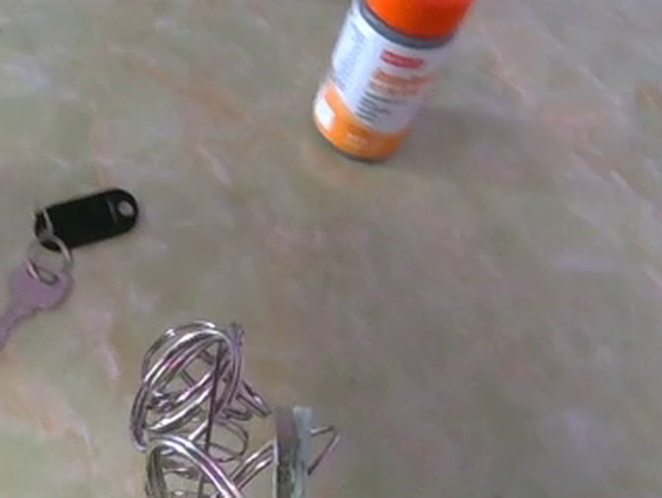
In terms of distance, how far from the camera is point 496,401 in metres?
0.385

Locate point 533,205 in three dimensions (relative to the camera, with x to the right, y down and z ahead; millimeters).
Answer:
(114, -25, 469)

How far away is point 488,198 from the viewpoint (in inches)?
18.19

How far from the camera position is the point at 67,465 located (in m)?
0.309

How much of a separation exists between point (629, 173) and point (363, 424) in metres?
0.259

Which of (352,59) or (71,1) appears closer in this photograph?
(352,59)

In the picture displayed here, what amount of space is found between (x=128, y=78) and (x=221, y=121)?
0.056 meters

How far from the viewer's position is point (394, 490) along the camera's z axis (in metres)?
0.344

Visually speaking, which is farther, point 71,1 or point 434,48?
point 71,1

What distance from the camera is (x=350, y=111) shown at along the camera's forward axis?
0.421 metres

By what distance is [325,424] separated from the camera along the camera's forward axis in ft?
1.154

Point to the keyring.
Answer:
(90,219)

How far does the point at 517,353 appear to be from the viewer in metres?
0.405

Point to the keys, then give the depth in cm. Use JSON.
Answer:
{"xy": [42, 276], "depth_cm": 35.1}

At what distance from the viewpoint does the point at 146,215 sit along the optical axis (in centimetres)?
38.7

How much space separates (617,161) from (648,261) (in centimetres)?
7.5

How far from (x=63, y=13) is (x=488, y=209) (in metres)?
0.262

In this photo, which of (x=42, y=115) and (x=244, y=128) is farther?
(x=244, y=128)

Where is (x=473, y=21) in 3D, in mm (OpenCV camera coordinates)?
(96, -153, 557)
